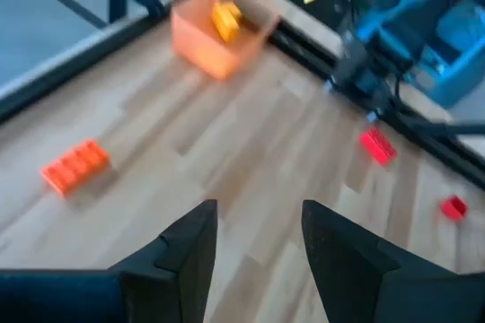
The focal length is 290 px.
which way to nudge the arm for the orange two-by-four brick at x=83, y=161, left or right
left
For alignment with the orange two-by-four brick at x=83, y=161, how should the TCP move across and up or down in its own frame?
left: 18.4 centimeters; down: 5.3 centimeters
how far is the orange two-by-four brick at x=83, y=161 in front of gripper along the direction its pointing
21.0 centimeters
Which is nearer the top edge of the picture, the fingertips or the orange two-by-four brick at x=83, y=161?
the orange two-by-four brick at x=83, y=161
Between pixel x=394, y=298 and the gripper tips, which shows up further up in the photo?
the gripper tips
